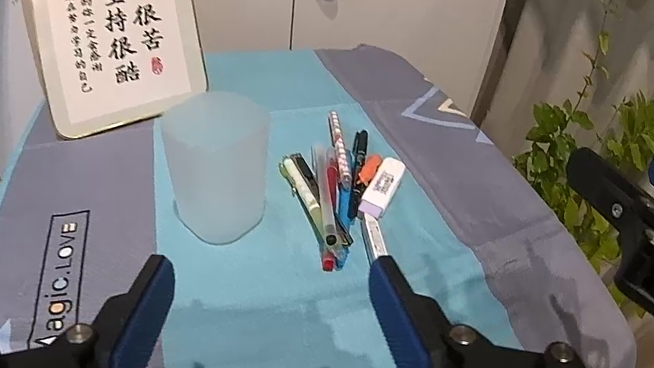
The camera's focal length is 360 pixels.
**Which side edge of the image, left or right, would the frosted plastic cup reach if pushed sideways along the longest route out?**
Right

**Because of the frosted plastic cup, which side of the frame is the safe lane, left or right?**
Right

